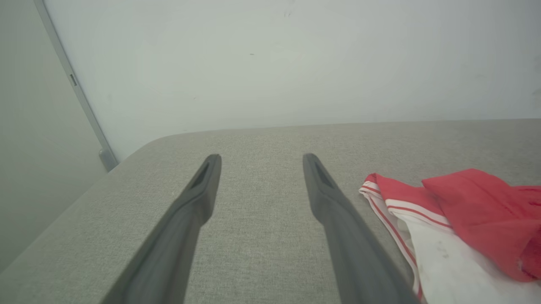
How much further away from here is the point at (394, 82) than the garment near (456, 228)?
[A] 1859 millimeters
[B] 410 millimeters
[C] 873 millimeters

B

How much further away from here is the point at (57, 168) than the point at (212, 267)?
[A] 239 millimeters
[B] 420 millimeters

B

How much further away from here is the point at (359, 133) than the point at (171, 255)?
[A] 377 millimeters
[B] 721 millimeters
[C] 197 millimeters

A

How far from the camera would you say the point at (461, 134) is?
[A] 393 millimeters
[B] 145 millimeters
[C] 239 millimeters

A

What's the distance from my viewpoint to the point at (49, 20)?
[A] 271 millimeters
[B] 588 millimeters
[C] 399 millimeters

B

